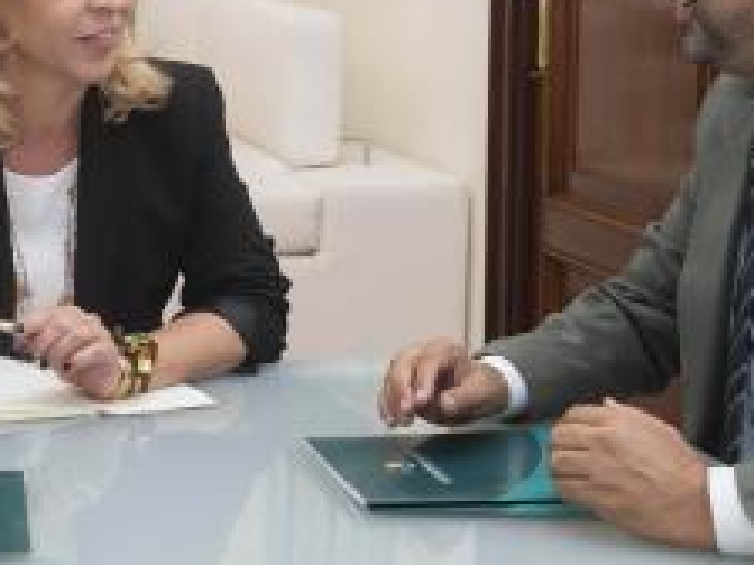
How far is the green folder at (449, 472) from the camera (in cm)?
158.7
